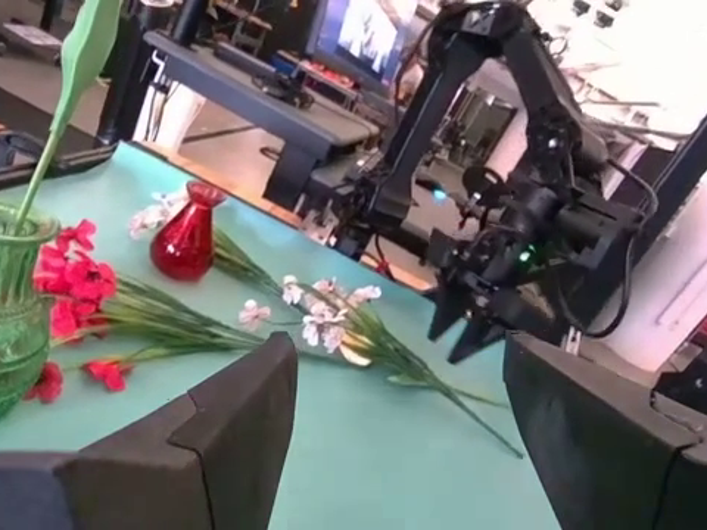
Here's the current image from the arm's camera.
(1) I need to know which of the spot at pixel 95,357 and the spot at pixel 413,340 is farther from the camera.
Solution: the spot at pixel 413,340
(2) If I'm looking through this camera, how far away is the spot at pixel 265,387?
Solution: roughly 80 mm
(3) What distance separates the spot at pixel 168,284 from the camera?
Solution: roughly 506 mm
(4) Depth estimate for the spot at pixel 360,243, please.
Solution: roughly 735 mm
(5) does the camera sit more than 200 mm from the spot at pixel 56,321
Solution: yep
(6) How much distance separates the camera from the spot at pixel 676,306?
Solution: roughly 3800 mm
